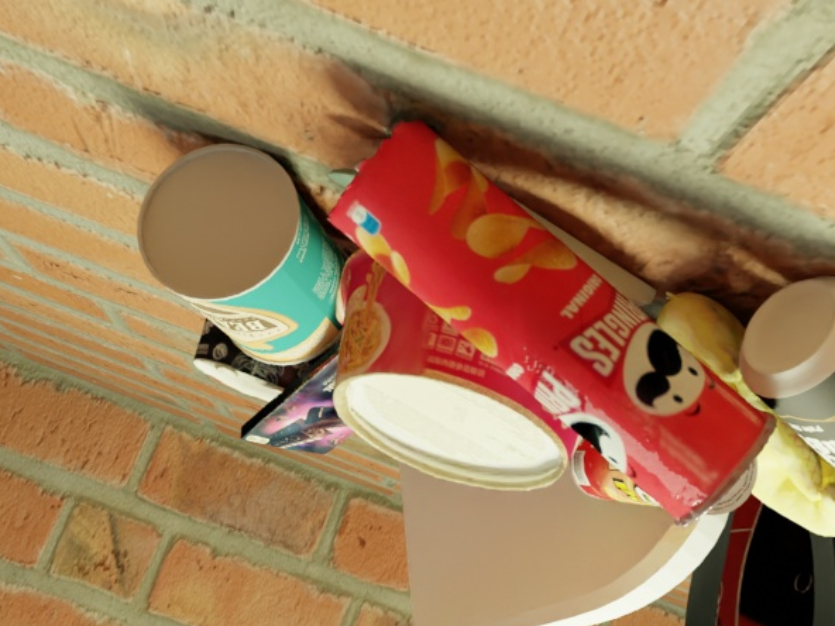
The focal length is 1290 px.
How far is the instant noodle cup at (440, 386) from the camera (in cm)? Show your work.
Opposite edges: (342, 283), (566, 474)
Actual size across the view ≈ 16.9 cm
Size in the image = √((566 − 342)² + (474 − 283)²) = 294 px
Distance from the camera = focal length × actual size / size in the image = 1290 × 16.9 / 294 = 74.2 cm
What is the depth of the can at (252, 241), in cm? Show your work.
Opposite edges: (153, 182), (337, 336)
Actual size across the view ≈ 15.5 cm
Size in the image = √((337 − 153)² + (336 − 182)²) = 240 px
Distance from the camera = focal length × actual size / size in the image = 1290 × 15.5 / 240 = 83.3 cm
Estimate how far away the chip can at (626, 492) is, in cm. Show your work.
Opposite edges: (569, 465), (753, 489)
Actual size across the view ≈ 11.2 cm
Size in the image = √((753 − 569)² + (489 − 465)²) = 186 px
Distance from the camera = focal length × actual size / size in the image = 1290 × 11.2 / 186 = 77.7 cm
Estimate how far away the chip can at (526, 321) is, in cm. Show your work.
Opposite edges: (362, 160), (746, 494)
Actual size across the view ≈ 25.0 cm
Size in the image = √((746 − 362)² + (494 − 160)²) = 509 px
Distance from the camera = focal length × actual size / size in the image = 1290 × 25.0 / 509 = 63.4 cm
